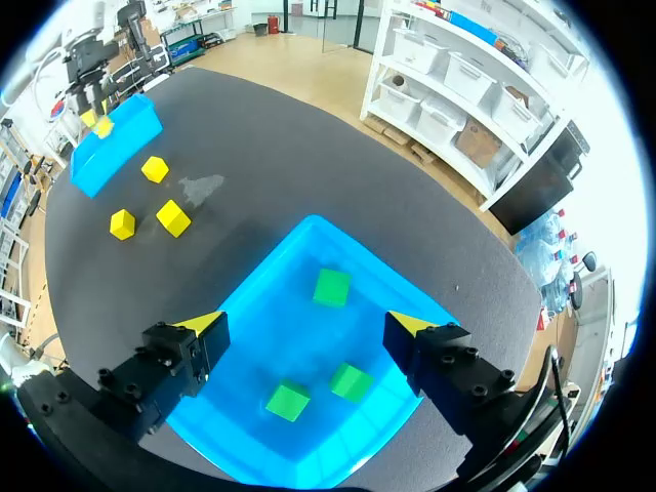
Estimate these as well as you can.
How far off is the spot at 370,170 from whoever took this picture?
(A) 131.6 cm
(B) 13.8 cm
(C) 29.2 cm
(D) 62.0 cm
(C)
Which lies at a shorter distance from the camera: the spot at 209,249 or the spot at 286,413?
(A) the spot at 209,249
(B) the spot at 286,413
(B)
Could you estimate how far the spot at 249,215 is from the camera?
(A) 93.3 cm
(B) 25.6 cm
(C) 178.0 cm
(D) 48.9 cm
(B)
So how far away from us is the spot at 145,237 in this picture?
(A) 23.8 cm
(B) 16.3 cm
(A)
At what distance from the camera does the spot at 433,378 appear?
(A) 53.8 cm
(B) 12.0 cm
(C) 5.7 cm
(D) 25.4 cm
(C)
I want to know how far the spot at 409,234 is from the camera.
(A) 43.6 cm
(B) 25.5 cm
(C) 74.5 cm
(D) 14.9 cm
(B)
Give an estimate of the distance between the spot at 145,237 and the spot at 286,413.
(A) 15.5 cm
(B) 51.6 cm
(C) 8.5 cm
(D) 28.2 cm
(D)
